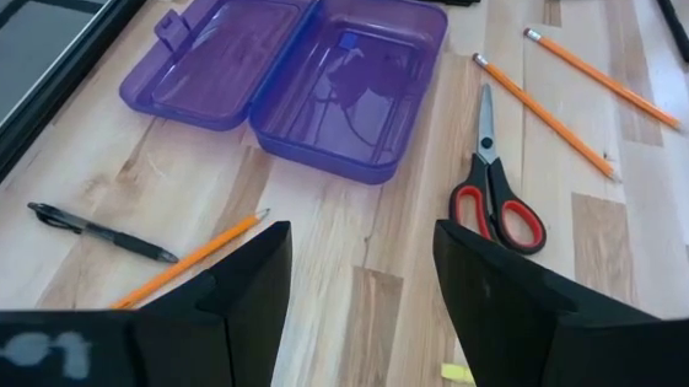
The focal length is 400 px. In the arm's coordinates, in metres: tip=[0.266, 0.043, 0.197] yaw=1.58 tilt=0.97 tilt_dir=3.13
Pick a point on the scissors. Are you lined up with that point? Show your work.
Scissors: pixel (488, 170)
Where the gripper would land, going straight down: (336, 366)
Offset right in the picture ≈ 0.136 m
Offset up in the picture ≈ 0.157 m
Picture right, in the arm's axes = (cos(yaw), sin(yaw)) = (cos(1.58), sin(1.58)) = (-0.009, 1.000)
Picture up, in the arm's axes = (-sin(yaw), cos(yaw)) = (-1.000, -0.009)
Move = offset right × picture right + offset up × picture up = 0.136 × (-0.009, 1.000) + 0.157 × (-1.000, -0.009) = (-0.158, 0.135) m
Target = tip + move = (0.266, 0.043) + (-0.158, 0.135) = (0.108, 0.178) m
Length of the move = √((-0.158)² + 0.135²) = 0.208 m
Lined up (within 0.02 m)? 0.208 ≥ 0.02, so no
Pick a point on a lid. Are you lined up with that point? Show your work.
Lid: pixel (193, 84)
Where the gripper would land, going straight down: (336, 366)
Offset right in the picture ≈ -0.146 m
Offset up in the picture ≈ 0.261 m
Picture right, in the arm's axes = (cos(yaw), sin(yaw)) = (cos(1.58), sin(1.58)) = (-0.009, 1.000)
Picture up, in the arm's axes = (-sin(yaw), cos(yaw)) = (-1.000, -0.009)
Move = offset right × picture right + offset up × picture up = -0.146 × (-0.009, 1.000) + 0.261 × (-1.000, -0.009) = (-0.260, -0.148) m
Target = tip + move = (0.266, 0.043) + (-0.260, -0.148) = (0.006, -0.105) m
Length of the move = √((-0.260)² + (-0.148)²) = 0.299 m
Lined up (within 0.02 m)? 0.299 ≥ 0.02, so no
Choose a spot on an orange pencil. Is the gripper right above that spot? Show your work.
Orange pencil: pixel (493, 69)
Where the gripper would land, going straight down: (336, 366)
Offset right in the picture ≈ 0.168 m
Offset up in the picture ≈ 0.282 m
Picture right, in the arm's axes = (cos(yaw), sin(yaw)) = (cos(1.58), sin(1.58)) = (-0.009, 1.000)
Picture up, in the arm's axes = (-sin(yaw), cos(yaw)) = (-1.000, -0.009)
Move = offset right × picture right + offset up × picture up = 0.168 × (-0.009, 1.000) + 0.282 × (-1.000, -0.009) = (-0.284, 0.165) m
Target = tip + move = (0.266, 0.043) + (-0.284, 0.165) = (-0.018, 0.208) m
Length of the move = √((-0.284)² + 0.165²) = 0.328 m
Lined up (within 0.02 m)? 0.328 ≥ 0.02, so no
